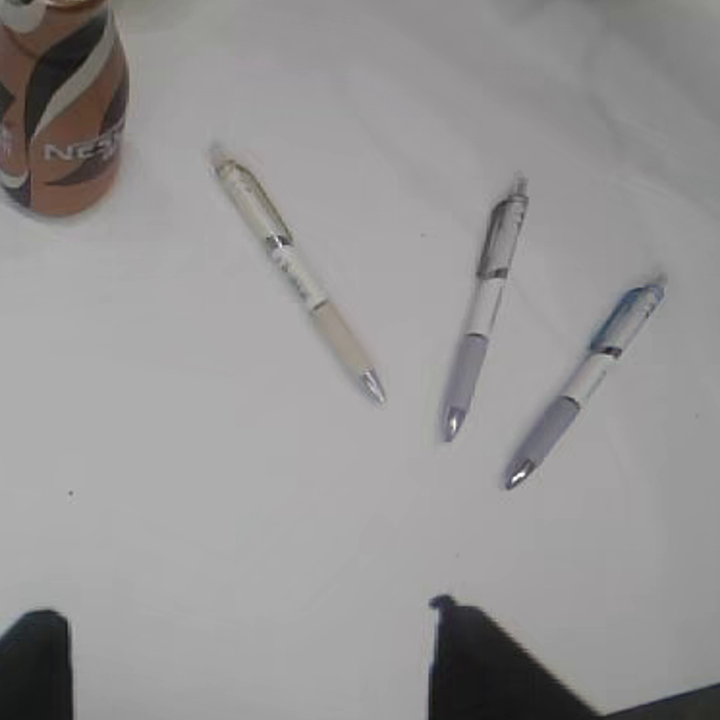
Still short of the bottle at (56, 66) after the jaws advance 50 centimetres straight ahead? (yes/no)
No.
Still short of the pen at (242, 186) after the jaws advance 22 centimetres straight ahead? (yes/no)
Yes.
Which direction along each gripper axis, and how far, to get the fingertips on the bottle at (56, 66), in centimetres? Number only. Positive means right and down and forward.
-7, -7, 27
